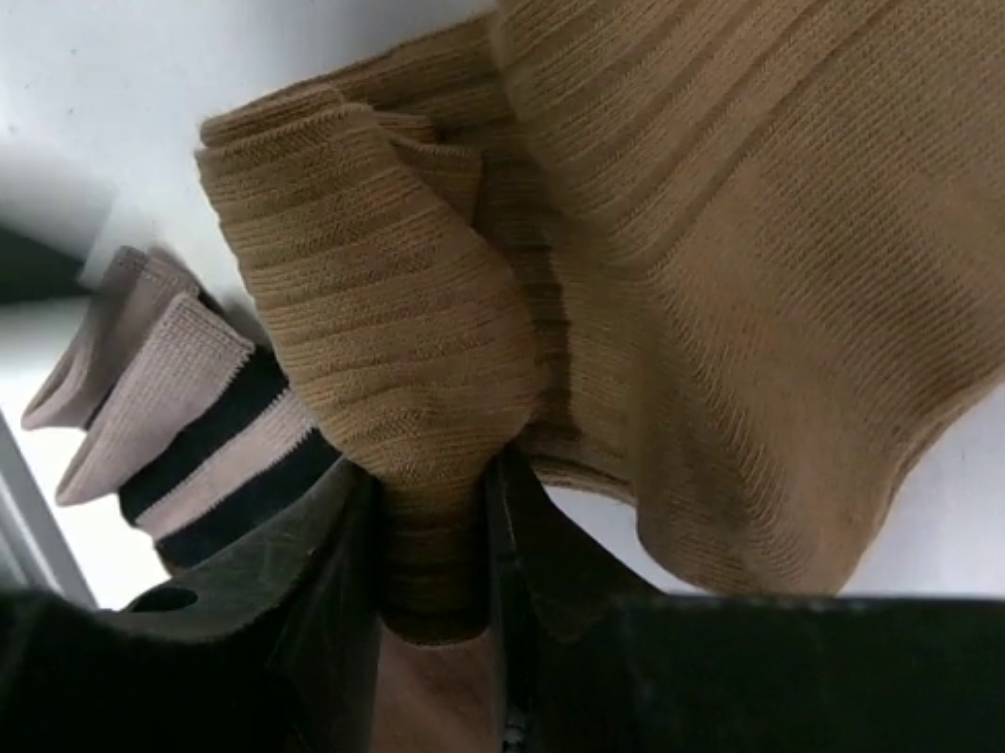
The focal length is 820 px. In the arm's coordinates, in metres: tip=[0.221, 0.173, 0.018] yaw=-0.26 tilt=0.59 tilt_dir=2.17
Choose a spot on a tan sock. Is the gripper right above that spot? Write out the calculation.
Tan sock: at (781, 168)
Spot straight below the gripper: (459, 425)
Error right in the picture ≈ 0.051 m
Error up in the picture ≈ 0.059 m
Picture right, in the arm's axes = (cos(yaw), sin(yaw)) = (cos(-0.26), sin(-0.26)) = (0.966, -0.257)
Picture up, in the arm's axes = (-sin(yaw), cos(yaw)) = (0.257, 0.966)
Move = error right * picture right + error up * picture up = 0.051 * (0.966, -0.257) + 0.059 * (0.257, 0.966) = (0.064, 0.044) m
New position = tip + move = (0.221, 0.173) + (0.064, 0.044) = (0.285, 0.217) m
Length of the move = sqrt(0.064^2 + 0.044^2) = 0.078 m
Lined up (within 0.02 m)? 0.078 >= 0.02, so no
